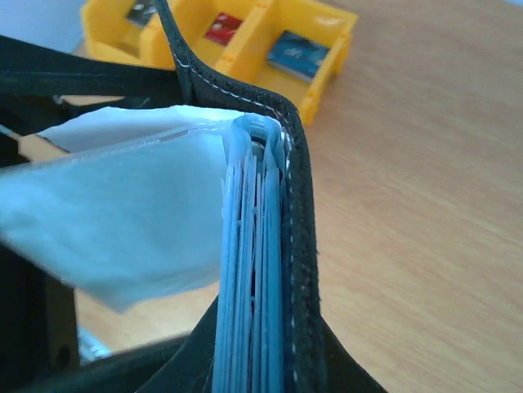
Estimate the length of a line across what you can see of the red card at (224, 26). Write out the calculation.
Physical span ≈ 4.9 cm
Opposite edges: (215, 41), (231, 16)
Span in the image = √((231 - 215)² + (41 - 16)²) = 30 px
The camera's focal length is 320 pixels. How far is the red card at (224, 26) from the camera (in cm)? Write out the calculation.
Depth = focal length × physical span / span in the image = 320 × 4.9 / 30 = 52.3 cm
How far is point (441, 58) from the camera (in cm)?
44.8
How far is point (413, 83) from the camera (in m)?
0.445
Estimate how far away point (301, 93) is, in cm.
46.3
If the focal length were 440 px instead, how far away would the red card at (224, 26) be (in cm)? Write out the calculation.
Depth = focal length × physical span / span in the image = 440 × 4.9 / 30 = 71.9 cm
